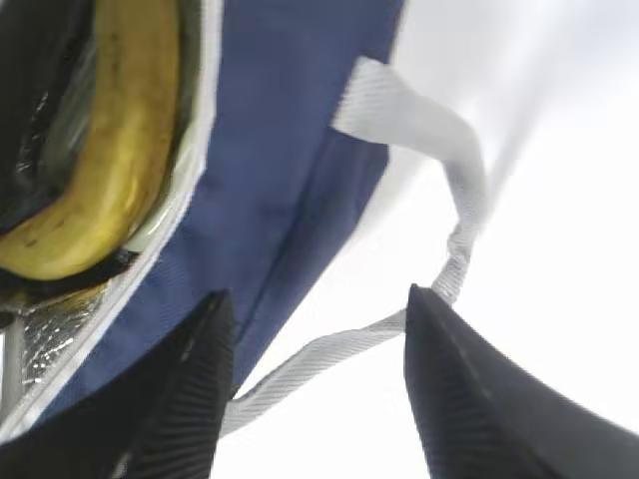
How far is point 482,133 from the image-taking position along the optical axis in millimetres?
272

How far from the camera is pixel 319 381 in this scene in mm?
311

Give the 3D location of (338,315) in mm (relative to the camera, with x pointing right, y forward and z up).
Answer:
(11, 304, -59)

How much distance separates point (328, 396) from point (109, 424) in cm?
25.8

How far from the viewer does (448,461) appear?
8.9 centimetres

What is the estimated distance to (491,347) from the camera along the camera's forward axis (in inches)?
3.58

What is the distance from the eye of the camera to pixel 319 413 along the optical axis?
1.022 ft

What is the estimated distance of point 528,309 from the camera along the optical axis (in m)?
0.269

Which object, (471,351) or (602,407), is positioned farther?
(602,407)

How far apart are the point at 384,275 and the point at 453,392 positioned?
210mm

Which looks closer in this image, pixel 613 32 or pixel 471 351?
pixel 471 351

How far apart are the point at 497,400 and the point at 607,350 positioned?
0.226 m

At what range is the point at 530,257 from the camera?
0.268m

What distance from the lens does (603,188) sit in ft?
0.840

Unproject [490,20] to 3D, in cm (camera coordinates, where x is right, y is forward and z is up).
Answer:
(9.3, 27.1, 11.0)

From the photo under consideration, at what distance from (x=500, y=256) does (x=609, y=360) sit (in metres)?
0.075

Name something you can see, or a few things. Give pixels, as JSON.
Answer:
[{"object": "grey strap", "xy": [467, 188]}]
